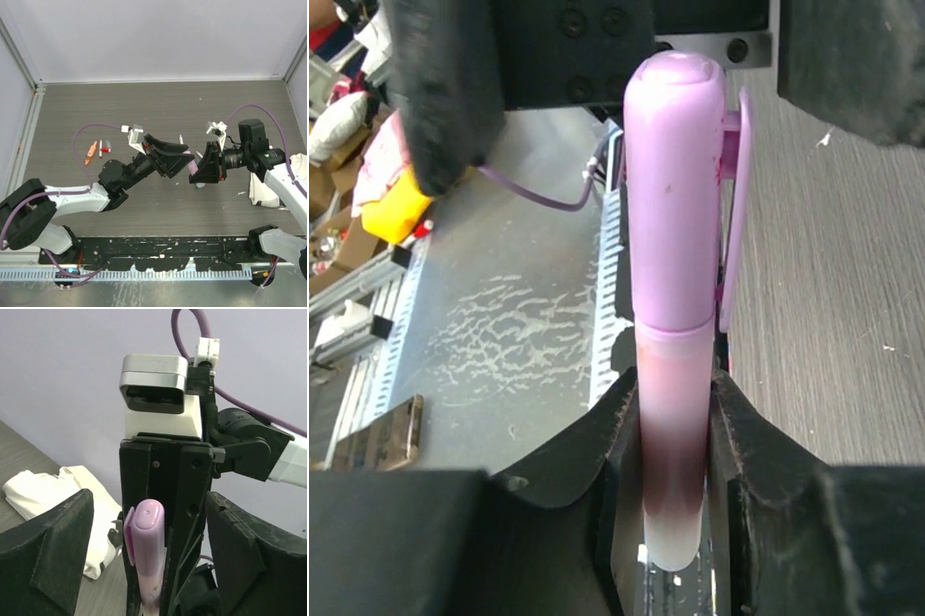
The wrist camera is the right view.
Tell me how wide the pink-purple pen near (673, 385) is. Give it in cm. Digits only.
1.5
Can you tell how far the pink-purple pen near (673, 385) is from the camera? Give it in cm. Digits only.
10.6
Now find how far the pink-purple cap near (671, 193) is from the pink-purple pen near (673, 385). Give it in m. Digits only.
0.040
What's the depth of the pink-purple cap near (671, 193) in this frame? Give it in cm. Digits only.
8.1
